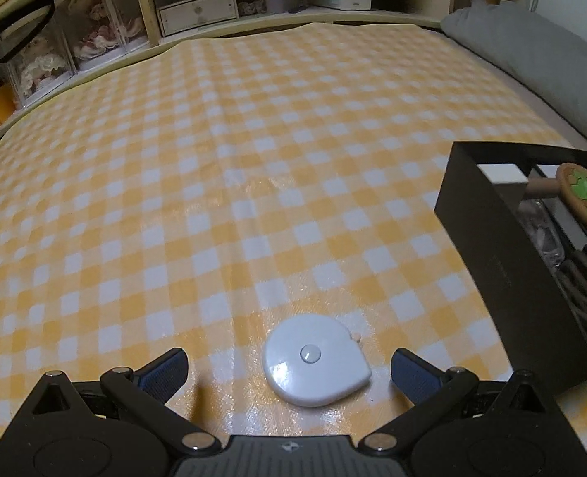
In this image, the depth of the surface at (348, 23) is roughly 0.553 metres.
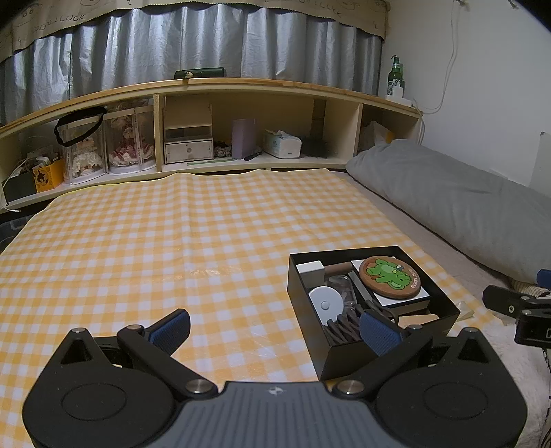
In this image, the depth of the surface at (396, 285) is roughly 0.329 metres.
